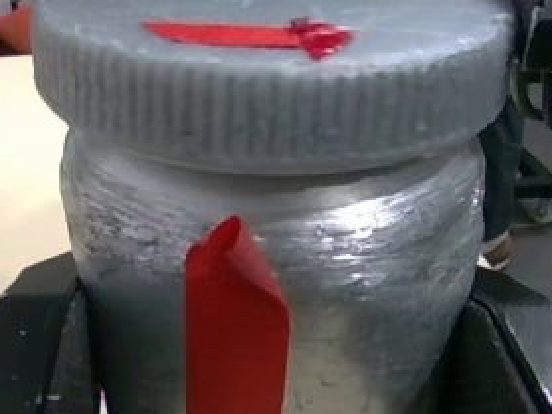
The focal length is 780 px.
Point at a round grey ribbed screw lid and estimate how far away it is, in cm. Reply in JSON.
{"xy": [414, 84], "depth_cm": 6.2}
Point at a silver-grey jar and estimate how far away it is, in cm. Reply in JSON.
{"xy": [345, 153], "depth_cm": 6.3}
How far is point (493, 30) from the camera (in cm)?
6.8
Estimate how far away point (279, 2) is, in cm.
7.4
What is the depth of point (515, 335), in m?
0.07
